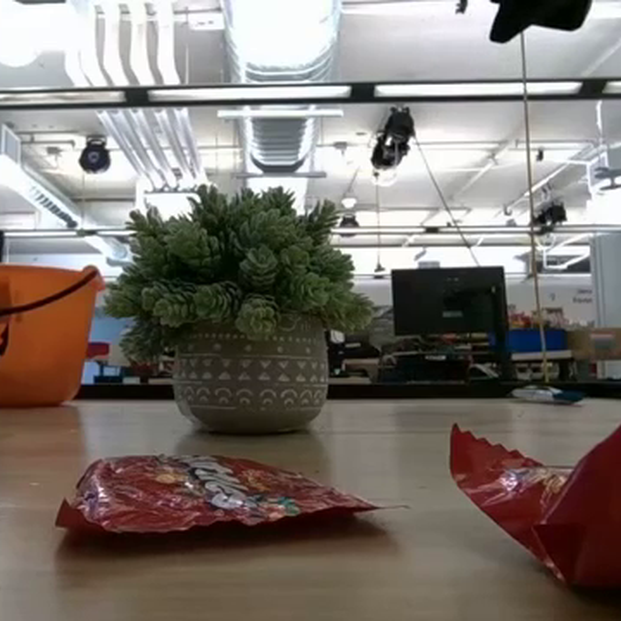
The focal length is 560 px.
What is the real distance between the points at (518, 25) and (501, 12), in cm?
1.4
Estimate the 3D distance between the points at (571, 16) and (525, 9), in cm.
9.5
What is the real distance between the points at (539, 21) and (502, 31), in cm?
10.1
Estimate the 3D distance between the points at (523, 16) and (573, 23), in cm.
9.0
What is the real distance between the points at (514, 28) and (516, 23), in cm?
0.4
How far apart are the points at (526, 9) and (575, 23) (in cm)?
8.5
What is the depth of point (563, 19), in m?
0.424
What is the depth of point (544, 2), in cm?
35.8
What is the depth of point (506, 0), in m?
0.366
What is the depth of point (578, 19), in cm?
40.9
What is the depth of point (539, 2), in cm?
35.8
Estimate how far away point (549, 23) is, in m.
0.426
